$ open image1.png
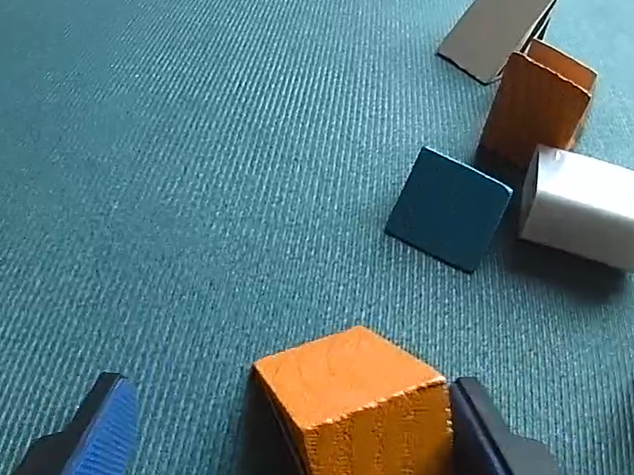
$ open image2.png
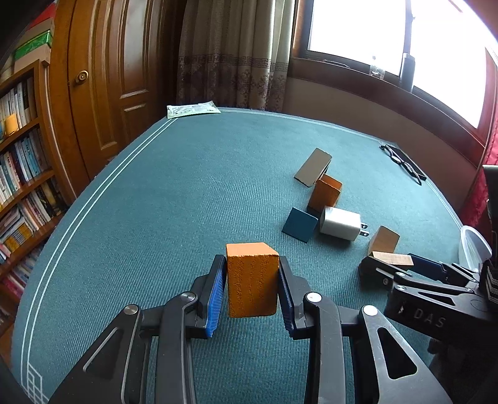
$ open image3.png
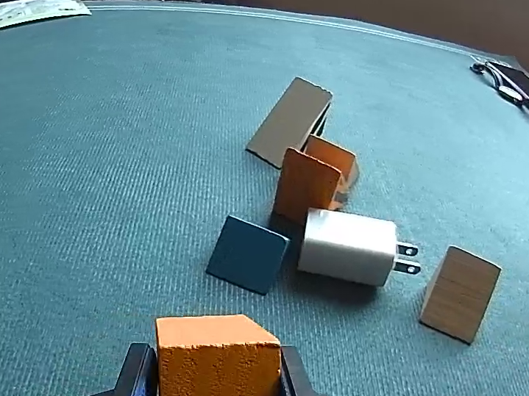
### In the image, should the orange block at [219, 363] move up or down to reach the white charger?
Up

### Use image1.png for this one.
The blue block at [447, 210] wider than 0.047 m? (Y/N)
N

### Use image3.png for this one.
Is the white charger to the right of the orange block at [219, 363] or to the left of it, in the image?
Right

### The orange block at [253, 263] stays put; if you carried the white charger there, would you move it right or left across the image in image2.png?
Left

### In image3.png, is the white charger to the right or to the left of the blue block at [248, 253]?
Right

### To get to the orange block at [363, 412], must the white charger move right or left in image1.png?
Left

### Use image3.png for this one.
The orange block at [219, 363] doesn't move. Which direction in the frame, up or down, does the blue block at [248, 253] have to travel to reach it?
Down

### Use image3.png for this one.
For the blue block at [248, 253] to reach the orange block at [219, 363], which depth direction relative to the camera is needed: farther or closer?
Closer

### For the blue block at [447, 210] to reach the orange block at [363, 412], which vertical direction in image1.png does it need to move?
Down

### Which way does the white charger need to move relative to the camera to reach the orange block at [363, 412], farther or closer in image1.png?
Closer

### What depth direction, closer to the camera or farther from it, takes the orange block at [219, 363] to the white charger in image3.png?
Farther

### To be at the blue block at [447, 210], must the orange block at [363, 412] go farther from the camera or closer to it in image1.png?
Farther

